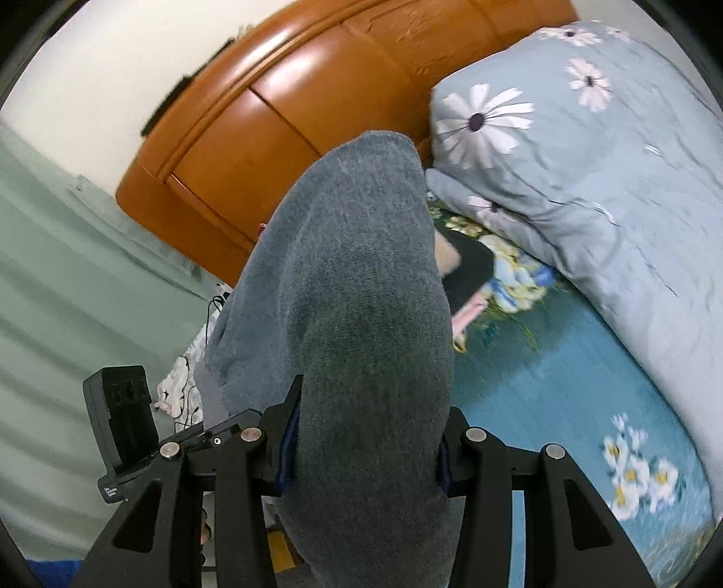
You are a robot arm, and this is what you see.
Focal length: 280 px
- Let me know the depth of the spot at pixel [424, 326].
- About 3.2 inches.
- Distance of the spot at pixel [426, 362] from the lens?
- Its depth is about 3.1 inches.
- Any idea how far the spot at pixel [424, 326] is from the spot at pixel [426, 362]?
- ~0.4 inches
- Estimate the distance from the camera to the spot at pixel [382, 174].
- It's about 4.0 inches away.
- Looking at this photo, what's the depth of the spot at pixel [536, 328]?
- 16.3 inches, roughly.
